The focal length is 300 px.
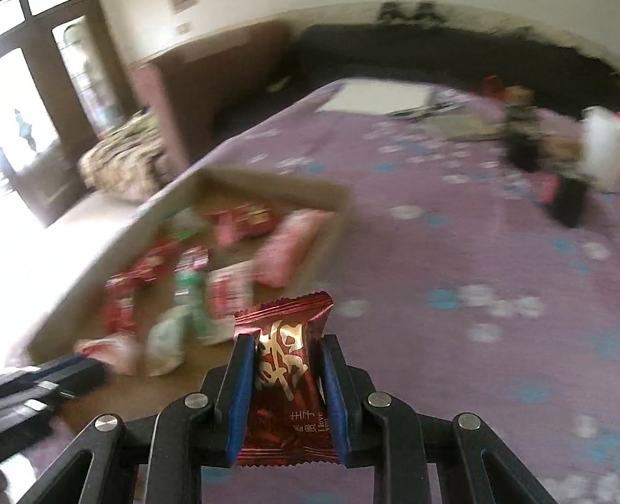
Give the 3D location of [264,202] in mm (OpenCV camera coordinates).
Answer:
(-48, -52, 319)

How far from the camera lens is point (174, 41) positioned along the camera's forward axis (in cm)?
196.4

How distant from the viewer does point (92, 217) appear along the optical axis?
1.948 meters

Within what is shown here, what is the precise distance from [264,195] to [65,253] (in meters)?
2.195

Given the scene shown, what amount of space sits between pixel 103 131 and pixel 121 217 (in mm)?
1460

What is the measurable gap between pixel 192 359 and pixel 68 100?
320.3 cm

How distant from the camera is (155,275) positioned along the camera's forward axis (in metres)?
0.267

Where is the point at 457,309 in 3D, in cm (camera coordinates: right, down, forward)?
(11.5, 4.3, 21.3)

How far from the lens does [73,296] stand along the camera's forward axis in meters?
0.235

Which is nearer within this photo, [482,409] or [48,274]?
[482,409]

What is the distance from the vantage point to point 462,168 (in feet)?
1.121

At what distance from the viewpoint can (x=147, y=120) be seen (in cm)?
195.4

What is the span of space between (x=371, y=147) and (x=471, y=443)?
0.398 m

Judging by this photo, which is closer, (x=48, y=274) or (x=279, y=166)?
(x=279, y=166)

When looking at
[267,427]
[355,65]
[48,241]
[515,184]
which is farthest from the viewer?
[48,241]

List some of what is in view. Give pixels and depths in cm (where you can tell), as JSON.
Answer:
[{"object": "tray", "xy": [326, 194], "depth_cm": 28.8}, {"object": "dark red snack packet", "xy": [284, 369], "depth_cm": 10.6}, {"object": "white jar", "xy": [602, 147]}, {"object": "floral purple tablecloth", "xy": [499, 344], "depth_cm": 18.6}]

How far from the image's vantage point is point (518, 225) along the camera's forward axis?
0.853 ft

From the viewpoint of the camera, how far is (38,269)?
1.629 meters
